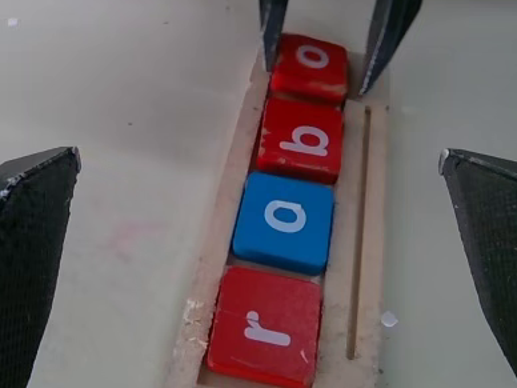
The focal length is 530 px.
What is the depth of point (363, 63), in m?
0.239
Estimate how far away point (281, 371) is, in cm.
14.9
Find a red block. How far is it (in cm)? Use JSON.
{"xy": [268, 312], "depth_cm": 15.9}
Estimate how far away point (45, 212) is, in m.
0.085
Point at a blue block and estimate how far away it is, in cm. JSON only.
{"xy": [283, 230], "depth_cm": 17.7}
